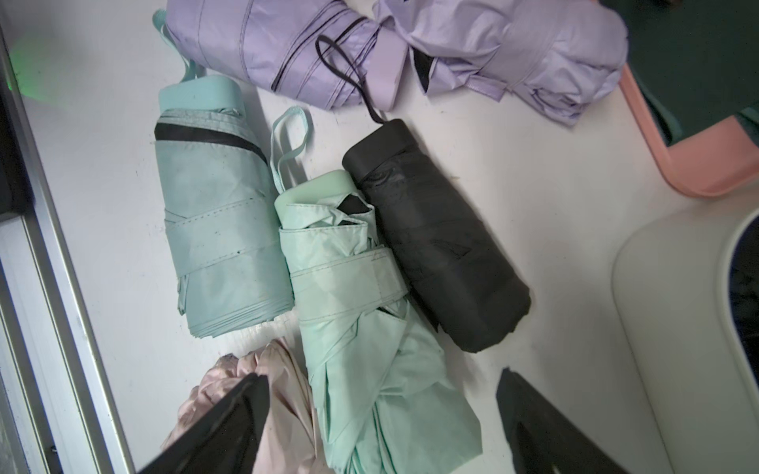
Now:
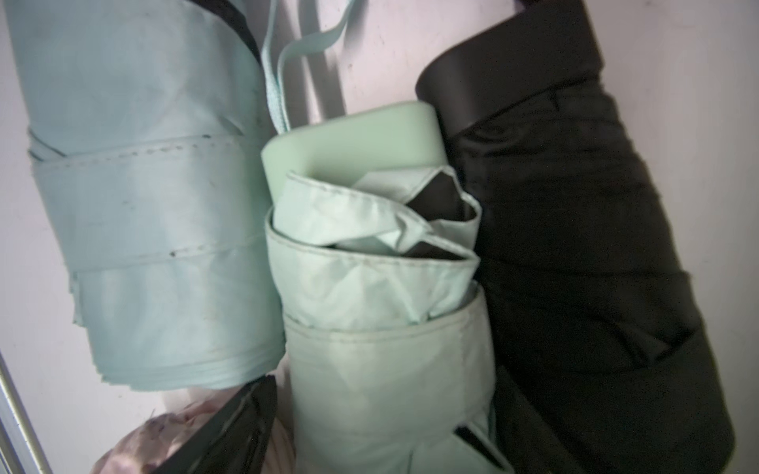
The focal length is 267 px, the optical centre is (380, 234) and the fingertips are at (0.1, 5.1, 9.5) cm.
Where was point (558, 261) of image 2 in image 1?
[415, 223]
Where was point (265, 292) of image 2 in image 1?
[282, 267]
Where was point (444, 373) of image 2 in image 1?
[366, 280]
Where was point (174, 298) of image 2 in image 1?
[239, 273]
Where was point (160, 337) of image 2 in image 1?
[233, 295]
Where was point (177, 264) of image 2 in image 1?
[240, 257]
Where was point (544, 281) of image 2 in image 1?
[411, 234]
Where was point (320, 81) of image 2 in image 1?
[294, 172]
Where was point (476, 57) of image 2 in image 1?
[363, 146]
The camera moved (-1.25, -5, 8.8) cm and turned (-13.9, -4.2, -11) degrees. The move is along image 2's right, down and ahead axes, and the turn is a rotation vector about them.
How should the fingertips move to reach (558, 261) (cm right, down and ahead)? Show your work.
Match in image 1: (415, 223)
Lens distortion: small
Corrected for the turn = (415, 223) rotated by (13.9, 4.2, 11) degrees = (445, 165)
Shift in x = 445 - 558 = -113 px
Pixels from centre = 445 - 380 = 65 px
Depth = (focal length * move right - pixels from centre * move ahead) / shift = (267 * (-1.25) - 65 * 8.8) / (-113) = (-333.75 - 572) / (-113) = -905.75 / (-113) = 8.0 cm
Right of the camera = (x - centre x) * depth / focal length = (558 - 380) * 8.0 / 267 = 5.3 cm
Down from the camera = (y - centre y) * depth / focal length = (261 - 234) * 8.0 / 267 = 0.8 cm
From the fingertips = (right, down, depth) - fingertips = (5.3, 0.8, 8.0) - (0.1, 5.1, 9.5) = (5.2, -4.3, -1.5) cm
Between the fingers? no
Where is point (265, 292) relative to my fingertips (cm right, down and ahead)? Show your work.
Match in image 1: (282, 267)
Lens distortion: small
Corrected for the turn = (282, 267) rotated by (13.9, 4.2, 11) degrees = (305, 185)
Shift in y = 185 - 292 = -107 px
Pixels from centre = 185 - 234 = -49 px
Depth = (focal length * move down - pixels from centre * move ahead) / shift = (267 * (-5) - (-49) * 8.8) / (-107) = (-1335 - (-431.2)) / (-107) = -903.8 / (-107) = 8.4 cm
Right of the camera = (x - centre x) * depth / focal length = (265 - 380) * 8.4 / 267 = -3.6 cm
Down from the camera = (y - centre y) * depth / focal length = (292 - 234) * 8.4 / 267 = 1.8 cm
From the fingertips = (right, down, depth) - fingertips = (-3.6, 1.8, 8.4) - (0.1, 5.1, 9.5) = (-3.7, -3.3, -1.1) cm
Between the fingers? no
